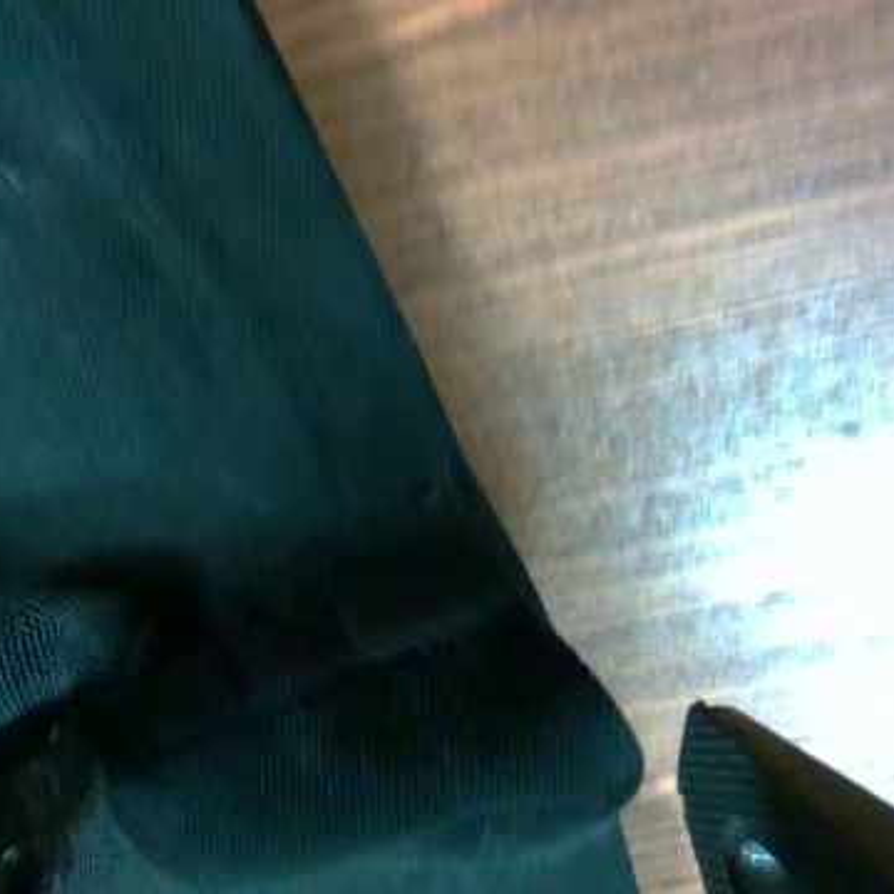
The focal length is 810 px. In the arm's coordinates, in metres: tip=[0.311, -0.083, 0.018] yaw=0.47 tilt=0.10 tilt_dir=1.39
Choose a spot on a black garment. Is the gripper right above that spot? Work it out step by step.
Black garment: at (26, 418)
Where the gripper would land: (384, 694)
Gap right in the picture ≈ -0.048 m
Gap up in the picture ≈ 0.031 m
Picture right, in the arm's axes = (cos(yaw), sin(yaw)) = (cos(0.47), sin(0.47)) = (0.892, 0.453)
Picture up, in the arm's axes = (-sin(yaw), cos(yaw)) = (-0.453, 0.892)
Move = gap right × picture right + gap up × picture up = -0.048 × (0.892, 0.453) + 0.031 × (-0.453, 0.892) = (-0.057, 0.006) m
Goal = tip + move = (0.311, -0.083) + (-0.057, 0.006) = (0.254, -0.077) m
Distance to move = √((-0.057)² + 0.006²) = 0.057 m
Lined up (within 0.02 m)? 0.057 ≥ 0.02, so no
